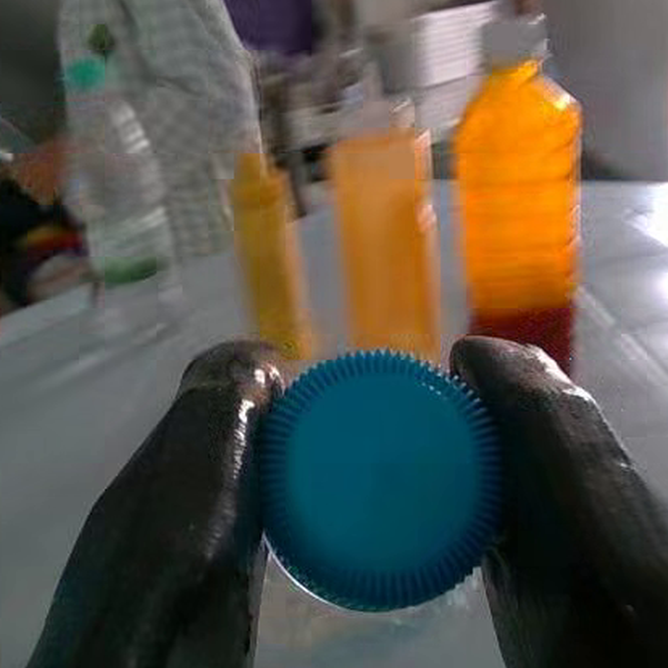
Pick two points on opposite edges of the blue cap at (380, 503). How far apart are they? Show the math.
Real span ≈ 3.0 cm
Edge pixels: (380, 350), (380, 612)
Span in the image = 612 − 350 = 262 px
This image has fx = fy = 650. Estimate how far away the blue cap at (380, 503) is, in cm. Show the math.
Distance = focal length × real span ÷ span in the image = 650 × 3.0 ÷ 262 = 7.4 cm
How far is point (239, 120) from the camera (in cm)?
101.3
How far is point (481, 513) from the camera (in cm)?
7.3
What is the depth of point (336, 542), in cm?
7.3
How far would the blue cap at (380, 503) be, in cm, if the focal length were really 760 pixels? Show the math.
Distance = focal length × real span ÷ span in the image = 760 × 3.0 ÷ 262 = 8.7 cm
